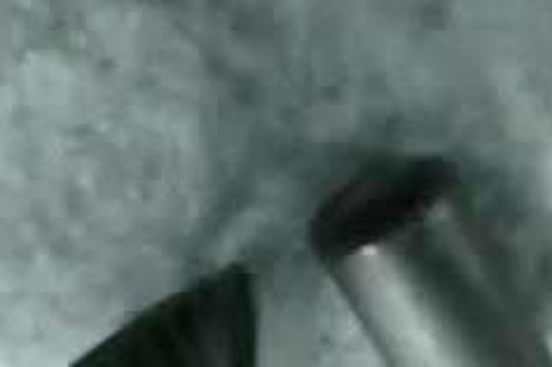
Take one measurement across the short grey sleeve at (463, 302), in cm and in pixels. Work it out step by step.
Real size ≈ 1.7 cm
Edges: (379, 353), (510, 275)
Apparent size = √((510 − 379)² + (353 − 275)²) = 152 px
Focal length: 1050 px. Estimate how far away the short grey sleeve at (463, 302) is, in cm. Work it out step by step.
Depth = focal length × real size ÷ apparent size = 1050 × 1.7 ÷ 152 = 11.7 cm
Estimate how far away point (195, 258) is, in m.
0.123
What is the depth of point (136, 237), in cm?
12.1
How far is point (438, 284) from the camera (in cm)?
11.4
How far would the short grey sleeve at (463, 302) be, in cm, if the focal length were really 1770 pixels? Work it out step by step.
Depth = focal length × real size ÷ apparent size = 1770 × 1.7 ÷ 152 = 19.8 cm
